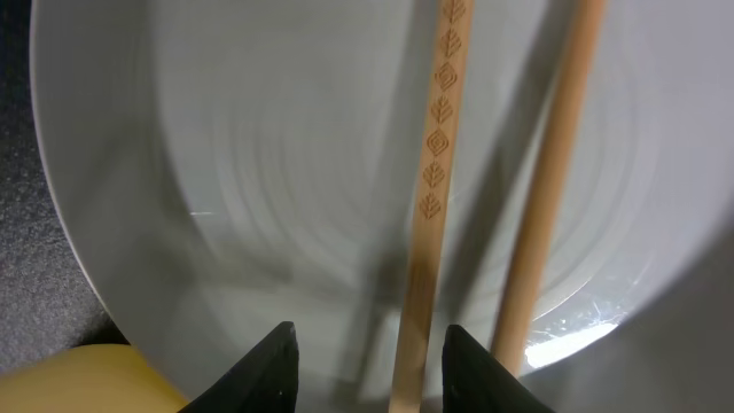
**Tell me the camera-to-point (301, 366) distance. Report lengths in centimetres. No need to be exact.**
12 cm, roughly.

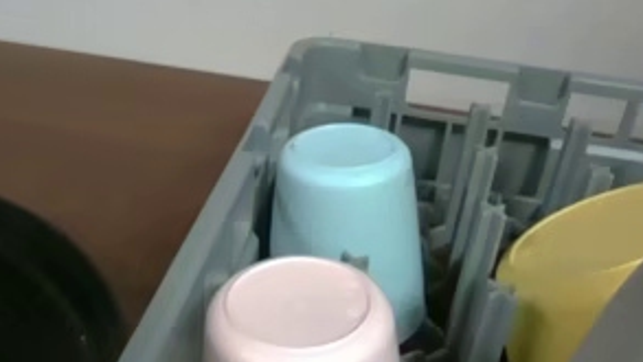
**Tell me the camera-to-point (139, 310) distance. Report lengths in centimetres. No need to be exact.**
36 cm, roughly.

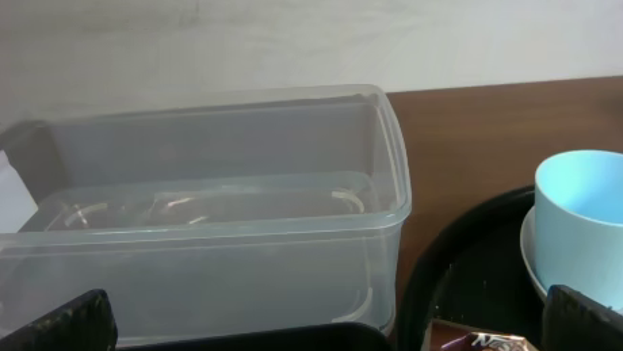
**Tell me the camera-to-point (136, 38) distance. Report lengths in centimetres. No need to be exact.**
58 cm, roughly.

